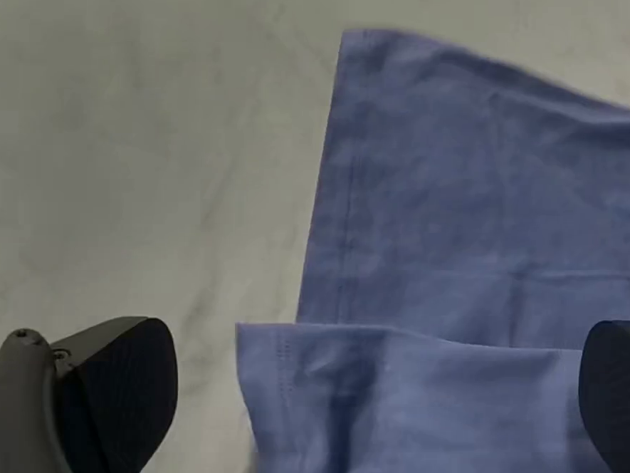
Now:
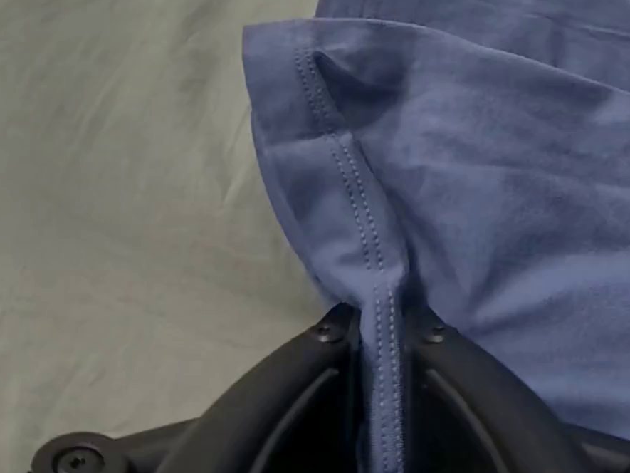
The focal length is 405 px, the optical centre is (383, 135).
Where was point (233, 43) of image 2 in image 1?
[227, 342]
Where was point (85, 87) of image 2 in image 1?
hidden
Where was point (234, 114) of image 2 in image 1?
[234, 401]
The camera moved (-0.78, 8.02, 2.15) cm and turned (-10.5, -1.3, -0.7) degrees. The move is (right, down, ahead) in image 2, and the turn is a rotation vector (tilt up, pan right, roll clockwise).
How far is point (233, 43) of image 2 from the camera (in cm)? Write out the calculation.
Same point in image 1: (227, 342)
Lens distortion: too large to triangulate
Depth by eye ≈ 12.3 cm
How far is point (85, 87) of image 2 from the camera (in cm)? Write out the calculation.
Same point in image 1: hidden, so can't triangulate
Depth by eye ≈ 10.5 cm
